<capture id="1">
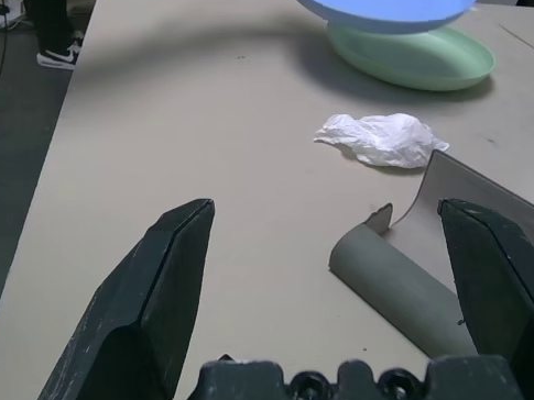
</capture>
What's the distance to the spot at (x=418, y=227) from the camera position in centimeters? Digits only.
27.9
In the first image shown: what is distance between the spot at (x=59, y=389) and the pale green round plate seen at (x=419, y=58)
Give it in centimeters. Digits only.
50.7
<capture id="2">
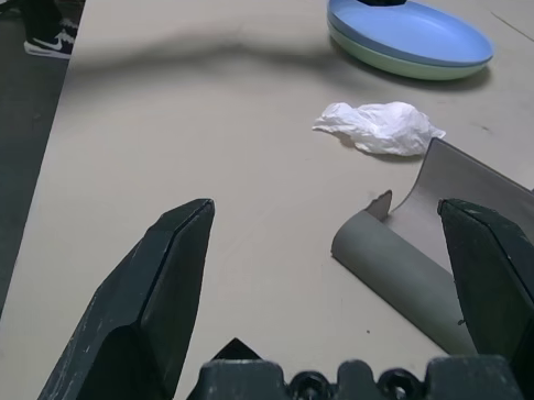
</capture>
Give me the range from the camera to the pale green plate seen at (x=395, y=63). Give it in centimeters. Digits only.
41.6
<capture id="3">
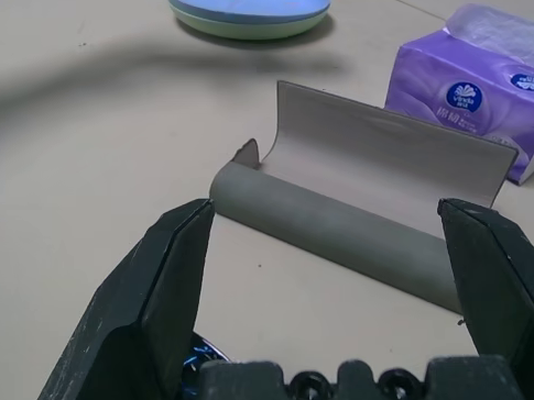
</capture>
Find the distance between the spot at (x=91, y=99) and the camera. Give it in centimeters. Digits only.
35.0
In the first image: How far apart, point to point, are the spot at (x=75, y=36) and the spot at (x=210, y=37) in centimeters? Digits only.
179.0
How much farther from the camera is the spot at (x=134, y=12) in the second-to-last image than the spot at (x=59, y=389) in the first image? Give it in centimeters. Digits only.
38.6
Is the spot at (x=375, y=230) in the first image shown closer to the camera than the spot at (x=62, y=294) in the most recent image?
no
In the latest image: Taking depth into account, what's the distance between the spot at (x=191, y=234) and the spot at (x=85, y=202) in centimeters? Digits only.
17.6
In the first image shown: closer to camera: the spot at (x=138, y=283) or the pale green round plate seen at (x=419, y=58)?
spot at (x=138, y=283)
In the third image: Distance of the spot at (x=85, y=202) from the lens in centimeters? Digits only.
26.0
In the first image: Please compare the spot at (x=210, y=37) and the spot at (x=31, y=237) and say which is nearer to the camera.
spot at (x=31, y=237)
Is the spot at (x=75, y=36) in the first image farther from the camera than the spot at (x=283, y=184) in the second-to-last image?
yes
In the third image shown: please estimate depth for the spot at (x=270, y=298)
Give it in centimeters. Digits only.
21.7
